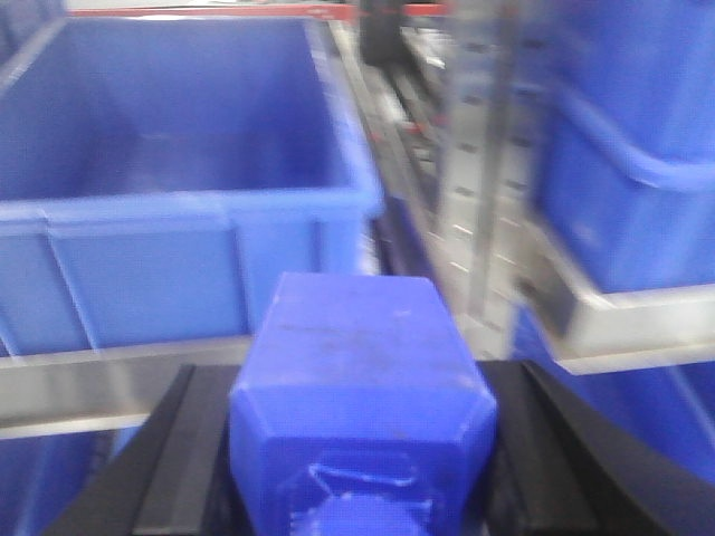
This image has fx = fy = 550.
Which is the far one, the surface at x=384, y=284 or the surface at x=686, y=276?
The surface at x=686, y=276 lies farther out.
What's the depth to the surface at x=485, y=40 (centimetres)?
Maybe 51.4 centimetres.
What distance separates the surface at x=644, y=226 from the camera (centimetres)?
The depth is 49.6 centimetres.
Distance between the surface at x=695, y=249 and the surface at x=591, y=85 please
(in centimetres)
My estimate is 18.4 centimetres.
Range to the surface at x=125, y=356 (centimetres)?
About 50.6 centimetres.
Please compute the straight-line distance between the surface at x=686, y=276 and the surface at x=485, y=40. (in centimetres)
Around 30.0 centimetres, point to point.
